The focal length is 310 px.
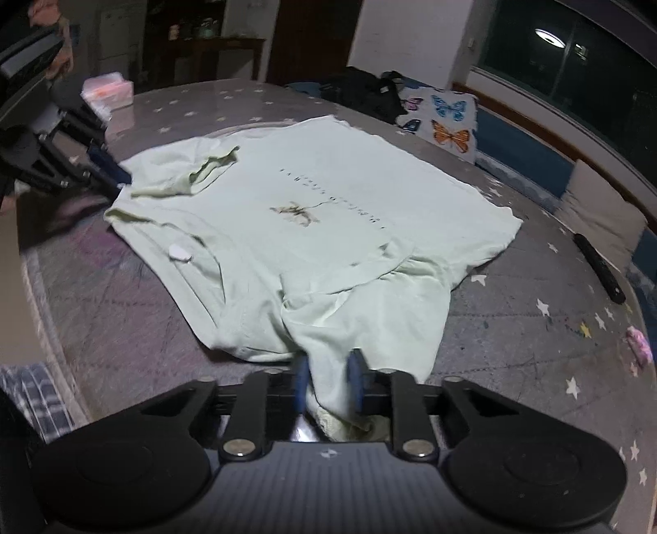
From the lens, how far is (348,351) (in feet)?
0.500

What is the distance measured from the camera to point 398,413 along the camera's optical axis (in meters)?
0.070

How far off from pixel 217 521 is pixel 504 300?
290 mm

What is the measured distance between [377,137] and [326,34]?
2353 mm

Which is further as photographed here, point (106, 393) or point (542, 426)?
point (106, 393)

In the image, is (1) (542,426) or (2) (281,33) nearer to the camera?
(1) (542,426)

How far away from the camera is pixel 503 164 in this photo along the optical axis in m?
1.531

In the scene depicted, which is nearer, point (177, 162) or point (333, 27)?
point (177, 162)

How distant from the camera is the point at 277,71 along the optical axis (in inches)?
92.87

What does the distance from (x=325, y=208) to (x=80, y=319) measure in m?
0.237

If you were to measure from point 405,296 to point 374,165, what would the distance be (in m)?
0.267

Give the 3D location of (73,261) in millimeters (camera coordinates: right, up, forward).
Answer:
(-211, 19, 185)

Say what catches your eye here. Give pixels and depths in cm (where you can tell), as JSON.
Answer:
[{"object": "T-shirt", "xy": [328, 214], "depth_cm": 28.7}, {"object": "black bag", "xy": [365, 93], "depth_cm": 144.9}, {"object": "black bar", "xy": [599, 267]}, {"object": "pink tissue pack", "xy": [106, 93], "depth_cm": 41.4}, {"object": "pink scrap", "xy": [639, 344]}]

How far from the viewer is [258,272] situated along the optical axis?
21.1 centimetres

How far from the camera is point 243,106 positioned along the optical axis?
0.524m

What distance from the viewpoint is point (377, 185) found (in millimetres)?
360

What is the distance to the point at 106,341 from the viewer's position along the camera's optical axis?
0.152 meters

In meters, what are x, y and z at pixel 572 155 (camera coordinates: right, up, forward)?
(1.628, 0.859, 1.402)
